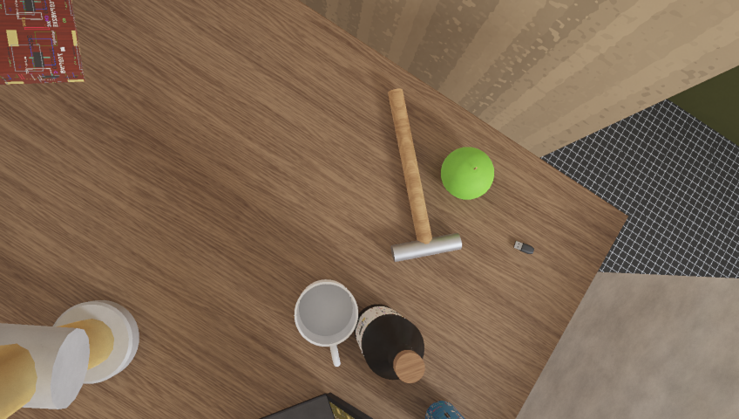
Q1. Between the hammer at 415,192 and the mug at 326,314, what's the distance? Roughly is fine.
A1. The direct distance between the hammer at 415,192 and the mug at 326,314 works out to 239 mm.

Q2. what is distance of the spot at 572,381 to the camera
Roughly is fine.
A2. The distance from the camera to the spot at 572,381 is 1133 mm.

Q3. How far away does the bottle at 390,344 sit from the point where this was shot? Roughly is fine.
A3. Looking through the camera, the bottle at 390,344 is about 582 mm away.

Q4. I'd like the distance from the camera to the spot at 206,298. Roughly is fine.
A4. The camera's distance to the spot at 206,298 comes out to 794 mm.

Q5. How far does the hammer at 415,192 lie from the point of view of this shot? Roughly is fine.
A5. Relative to the camera, the hammer at 415,192 sits at a depth of 815 mm.

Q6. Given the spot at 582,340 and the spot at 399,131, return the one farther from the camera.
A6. In terms of distance to the camera, between the spot at 582,340 and the spot at 399,131 the larger belongs to the spot at 582,340.

